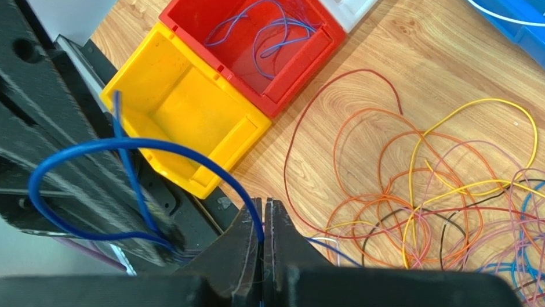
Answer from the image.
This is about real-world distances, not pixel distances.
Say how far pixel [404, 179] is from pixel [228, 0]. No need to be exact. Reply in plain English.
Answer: Straight line: 310 mm.
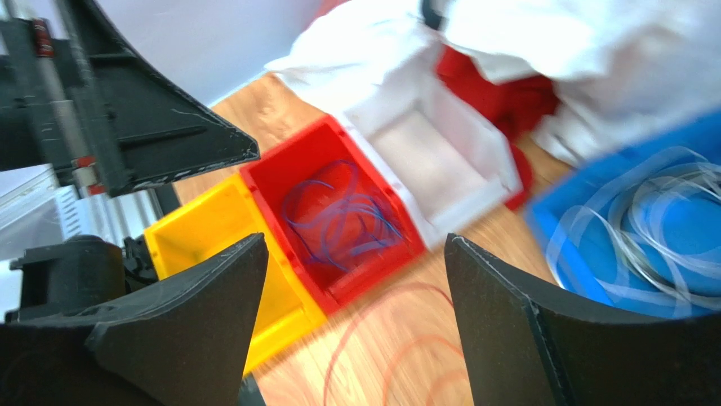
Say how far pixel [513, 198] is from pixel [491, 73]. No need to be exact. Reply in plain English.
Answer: Straight line: 188 mm.
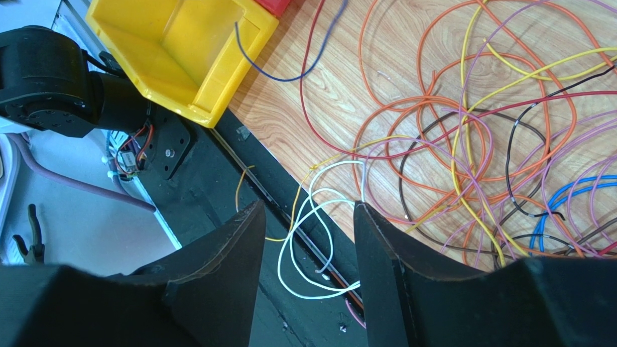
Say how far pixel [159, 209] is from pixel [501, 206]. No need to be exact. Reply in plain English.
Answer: Straight line: 353 mm.
